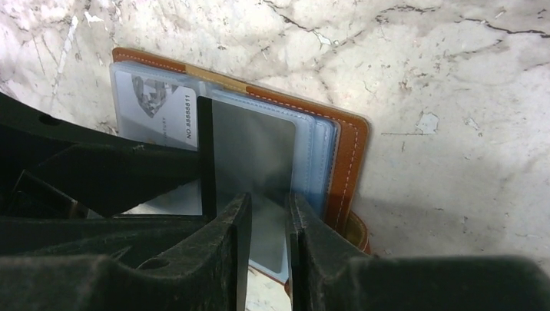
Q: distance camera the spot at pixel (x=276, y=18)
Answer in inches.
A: 5.3
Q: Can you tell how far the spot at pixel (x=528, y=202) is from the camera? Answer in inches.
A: 4.0
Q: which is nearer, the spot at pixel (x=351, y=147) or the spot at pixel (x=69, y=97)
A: spot at pixel (x=351, y=147)
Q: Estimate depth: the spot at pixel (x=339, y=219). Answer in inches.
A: 5.7
